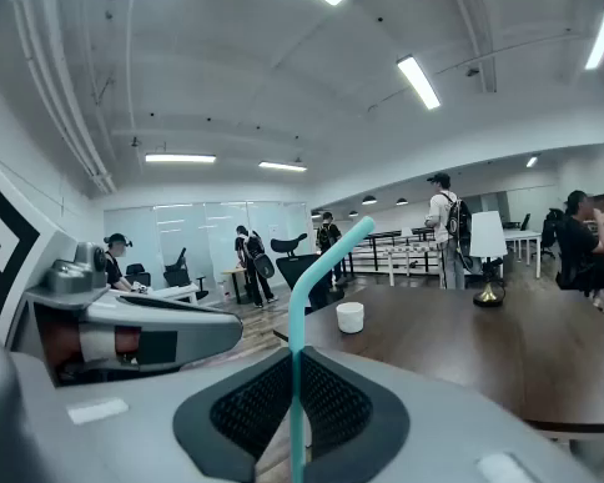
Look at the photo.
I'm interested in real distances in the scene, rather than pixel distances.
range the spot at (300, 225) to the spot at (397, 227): 2.94 metres.
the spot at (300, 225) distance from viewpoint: 5.75 metres.
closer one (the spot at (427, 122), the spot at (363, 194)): The spot at (427, 122).
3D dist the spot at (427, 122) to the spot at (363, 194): 2.25 metres.
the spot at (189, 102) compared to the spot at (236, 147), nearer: The spot at (189, 102).
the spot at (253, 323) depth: 2.59 metres.
